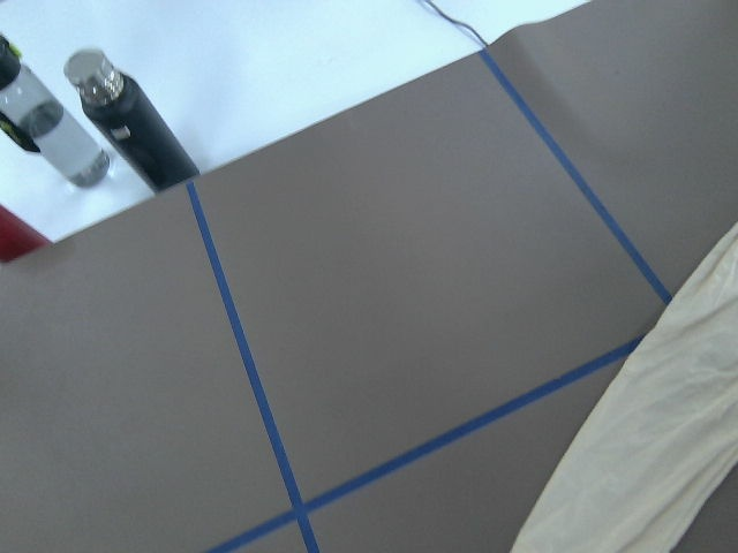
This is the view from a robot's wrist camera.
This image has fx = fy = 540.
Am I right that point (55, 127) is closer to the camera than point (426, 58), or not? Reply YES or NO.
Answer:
YES
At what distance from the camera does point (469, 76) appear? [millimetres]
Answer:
665
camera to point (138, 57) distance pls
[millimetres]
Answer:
903
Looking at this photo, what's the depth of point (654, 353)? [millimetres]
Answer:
494
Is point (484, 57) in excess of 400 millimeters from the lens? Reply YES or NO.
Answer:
YES
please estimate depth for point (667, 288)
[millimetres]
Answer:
521
